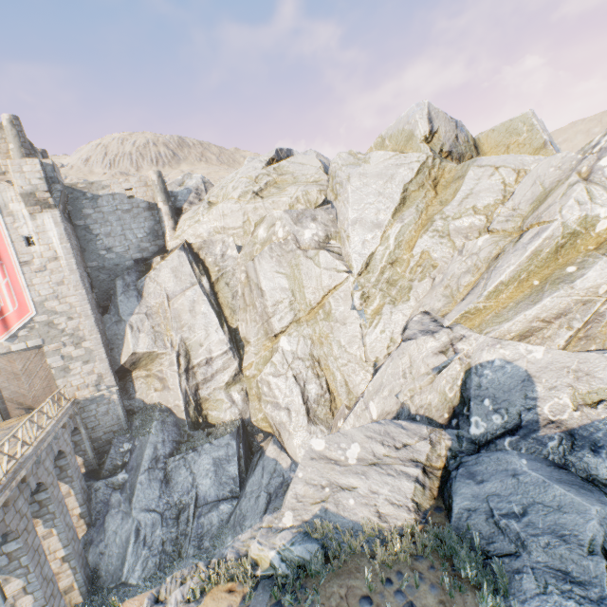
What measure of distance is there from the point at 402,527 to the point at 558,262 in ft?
27.3

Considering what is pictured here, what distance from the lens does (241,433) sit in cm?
1830

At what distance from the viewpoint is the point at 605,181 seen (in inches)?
342

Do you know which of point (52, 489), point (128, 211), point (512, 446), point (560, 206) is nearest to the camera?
point (512, 446)

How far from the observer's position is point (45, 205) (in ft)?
60.6

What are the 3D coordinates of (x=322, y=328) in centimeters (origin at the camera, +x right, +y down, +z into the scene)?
(103, 133, 1605)

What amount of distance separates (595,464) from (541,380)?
1.96m

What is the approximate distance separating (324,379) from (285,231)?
927 cm

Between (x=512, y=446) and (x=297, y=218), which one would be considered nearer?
(x=512, y=446)

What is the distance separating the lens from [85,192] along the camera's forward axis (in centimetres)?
2188

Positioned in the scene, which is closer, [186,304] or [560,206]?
[560,206]

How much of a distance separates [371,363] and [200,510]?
40.0 feet

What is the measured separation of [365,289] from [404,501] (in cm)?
974

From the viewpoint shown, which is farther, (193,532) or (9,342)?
(9,342)

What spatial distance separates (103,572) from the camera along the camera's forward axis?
15367 millimetres

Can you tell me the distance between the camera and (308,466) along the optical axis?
7355 mm

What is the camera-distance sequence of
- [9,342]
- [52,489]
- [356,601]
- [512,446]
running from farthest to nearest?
1. [9,342]
2. [52,489]
3. [512,446]
4. [356,601]

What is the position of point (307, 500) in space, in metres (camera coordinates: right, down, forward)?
(0.09, 4.35, 6.70)

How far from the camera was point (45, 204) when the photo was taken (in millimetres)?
18469

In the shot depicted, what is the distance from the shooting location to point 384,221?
1537 centimetres

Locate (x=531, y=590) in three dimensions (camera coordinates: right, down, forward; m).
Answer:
(3.29, 4.14, 4.38)

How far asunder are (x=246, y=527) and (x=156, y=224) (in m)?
21.3

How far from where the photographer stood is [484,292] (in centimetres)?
957
